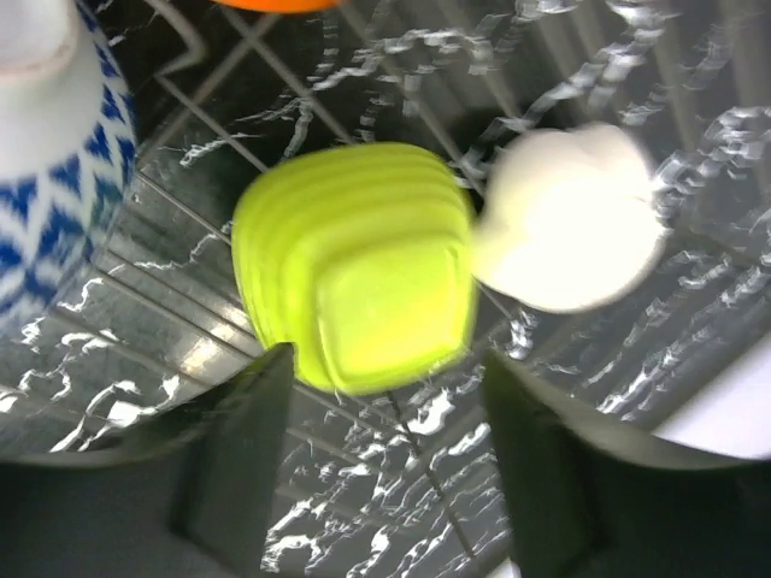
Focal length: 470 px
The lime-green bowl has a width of 9.2 cm.
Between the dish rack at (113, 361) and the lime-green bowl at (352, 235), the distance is 14.2 cm.
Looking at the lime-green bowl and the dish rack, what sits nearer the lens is the lime-green bowl.
